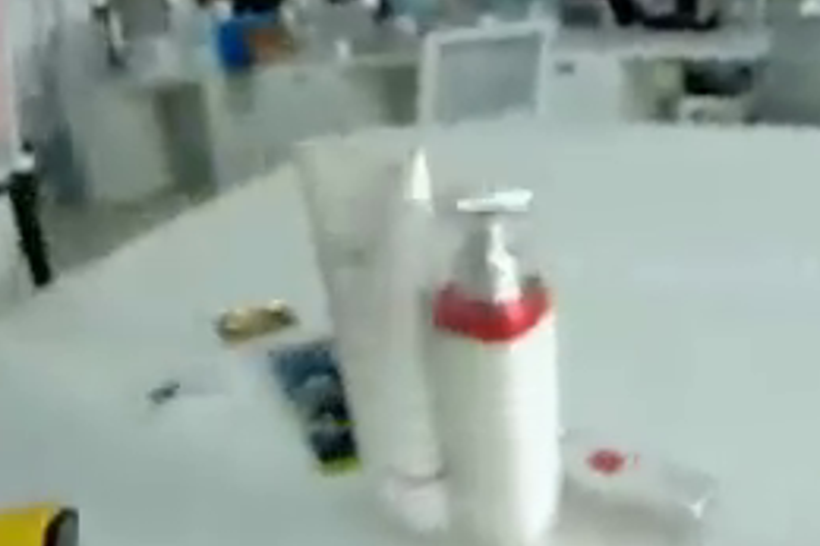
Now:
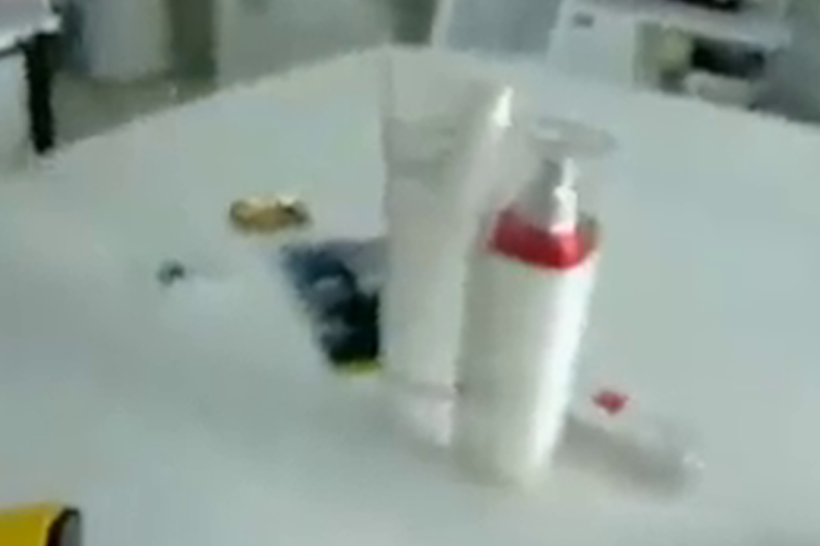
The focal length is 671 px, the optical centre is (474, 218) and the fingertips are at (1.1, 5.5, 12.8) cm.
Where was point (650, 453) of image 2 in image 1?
[657, 509]
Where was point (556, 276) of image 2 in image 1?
[507, 344]
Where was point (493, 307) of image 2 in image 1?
[451, 386]
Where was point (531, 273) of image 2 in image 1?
[481, 345]
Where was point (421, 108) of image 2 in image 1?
[349, 196]
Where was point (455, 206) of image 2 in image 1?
[393, 290]
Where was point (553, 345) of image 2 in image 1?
[522, 415]
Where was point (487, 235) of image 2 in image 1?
[430, 313]
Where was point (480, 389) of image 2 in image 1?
[458, 471]
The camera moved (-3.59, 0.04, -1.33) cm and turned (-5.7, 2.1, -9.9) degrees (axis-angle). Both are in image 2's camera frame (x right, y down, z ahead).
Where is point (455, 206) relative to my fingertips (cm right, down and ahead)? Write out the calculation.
Same point in image 1: (393, 290)
Lens distortion: small
Corrected for the turn = (393, 290) rotated by (5.7, -2.1, 9.9) degrees = (363, 206)
Shift in x = 363 − 455 = -92 px
Pixels from centre = 363 − 474 = -111 px
Depth = (focal length × move right − pixels from centre × move ahead) / shift = (671 × (-3.59) − (-111) × (-1.33)) / (-92) = (-2408.89 − 147.63) / (-92) = -2556.52 / (-92) = 27.8 cm
Right of the camera = (x − centre x) × depth / focal length = (455 − 474) × 27.8 / 671 = -0.8 cm
Down from the camera = (y − centre y) × depth / focal length = (206 − 218) × 27.8 / 671 = -0.5 cm
From the fingertips = (right, down, depth) − fingertips = (-0.8, -0.5, 27.8) − (1.1, 5.5, 12.8) = (-1.9, -6.0, 15.0) cm
Would the fingertips close on that exact spot? no
